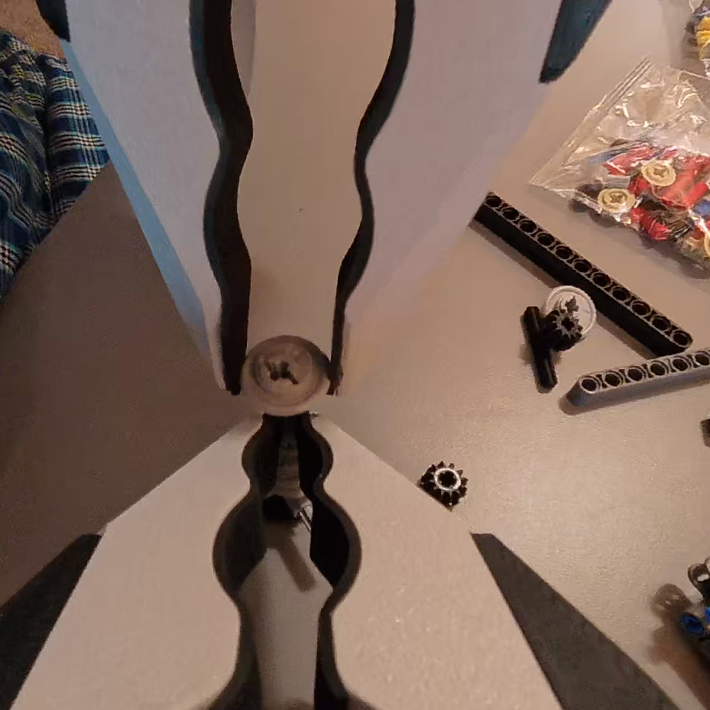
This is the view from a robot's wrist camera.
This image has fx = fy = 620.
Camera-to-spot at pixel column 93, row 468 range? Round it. About 7 inches from the camera.
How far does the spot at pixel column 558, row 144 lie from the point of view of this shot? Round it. Somewhere near 11 inches.
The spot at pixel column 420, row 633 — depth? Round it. 3 inches.
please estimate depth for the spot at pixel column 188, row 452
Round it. 7 inches or so.
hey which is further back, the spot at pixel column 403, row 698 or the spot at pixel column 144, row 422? The spot at pixel column 144, row 422 is farther.
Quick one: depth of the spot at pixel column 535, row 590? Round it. That's 3 inches.
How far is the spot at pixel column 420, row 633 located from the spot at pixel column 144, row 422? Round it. 5 inches or so.
